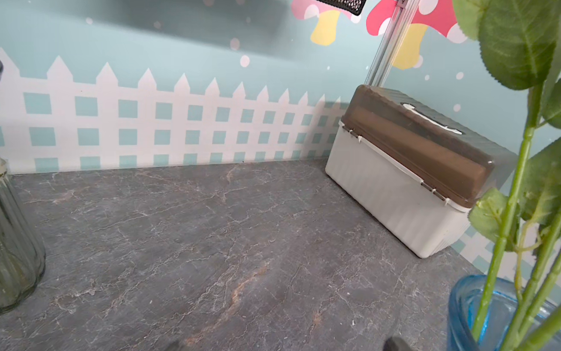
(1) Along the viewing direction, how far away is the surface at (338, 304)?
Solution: ~406 millimetres.
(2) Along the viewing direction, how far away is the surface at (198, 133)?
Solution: ~614 millimetres.
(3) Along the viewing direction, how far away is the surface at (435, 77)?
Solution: ~699 millimetres.
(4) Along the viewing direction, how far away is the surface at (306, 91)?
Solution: ~726 millimetres.
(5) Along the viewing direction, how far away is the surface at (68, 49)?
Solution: ~432 millimetres.
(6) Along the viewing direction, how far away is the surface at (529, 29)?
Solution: ~164 millimetres.
